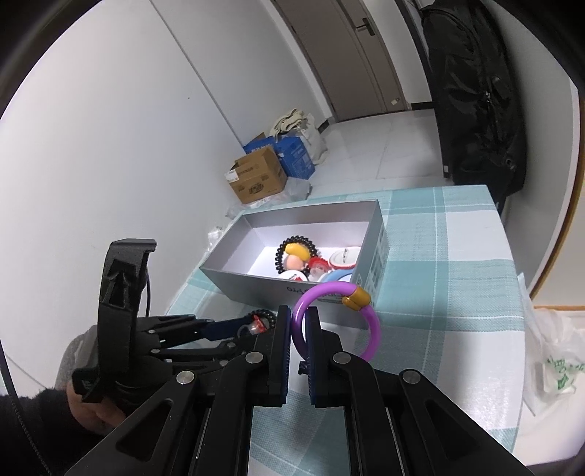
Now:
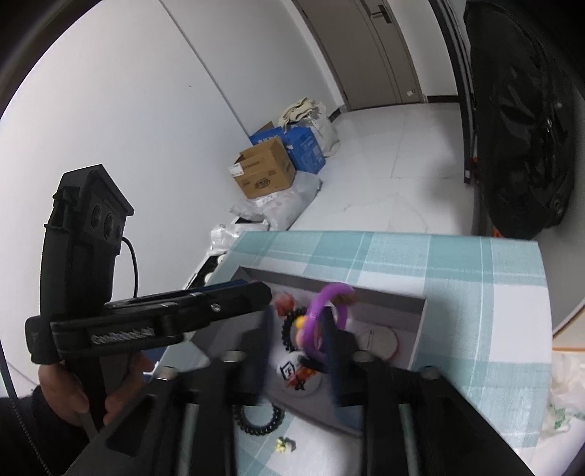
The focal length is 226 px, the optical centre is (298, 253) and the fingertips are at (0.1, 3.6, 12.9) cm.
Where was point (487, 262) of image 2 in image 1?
[440, 200]
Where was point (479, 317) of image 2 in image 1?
[434, 233]
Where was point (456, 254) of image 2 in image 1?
[413, 198]
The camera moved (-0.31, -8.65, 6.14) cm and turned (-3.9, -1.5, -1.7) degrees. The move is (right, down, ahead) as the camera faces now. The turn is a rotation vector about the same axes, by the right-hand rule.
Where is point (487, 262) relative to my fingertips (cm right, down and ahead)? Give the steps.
Match in image 1: (440, 200)
Lens distortion: too large to triangulate
Depth by eye ≈ 16.7 cm
Right of the camera ≈ 19.1 cm
Down from the camera ≈ 0.9 cm
Offset = (right, down, depth) − fingertips = (19.1, 0.9, 16.7) − (0.1, 3.6, 12.9) = (19.0, -2.7, 3.8) cm
Would the fingertips close on that exact spot? no
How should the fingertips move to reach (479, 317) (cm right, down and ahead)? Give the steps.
Match in image 1: (434, 233)
Lens distortion: too large to triangulate
Depth by eye ≈ 14.3 cm
Right of the camera ≈ 15.7 cm
Down from the camera ≈ 5.5 cm
Offset = (right, down, depth) − fingertips = (15.7, 5.5, 14.3) − (0.1, 3.6, 12.9) = (15.6, 1.9, 1.4) cm
Would the fingertips close on that exact spot? no
